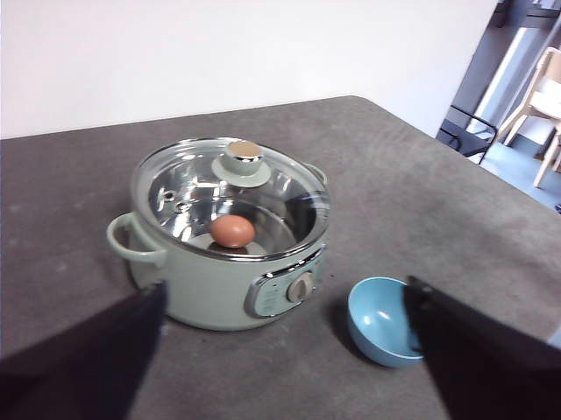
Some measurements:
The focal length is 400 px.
the lid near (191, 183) sideways correction = Left 12.7 centimetres.
the lid forward separation from the gripper tips along the tool axis = 39.4 centimetres.
lateral and vertical gripper move to the bowl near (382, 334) = Right 12.3 centimetres / down 25.8 centimetres.
gap fingertips the brown egg near (232, 231) = 38.8 centimetres.
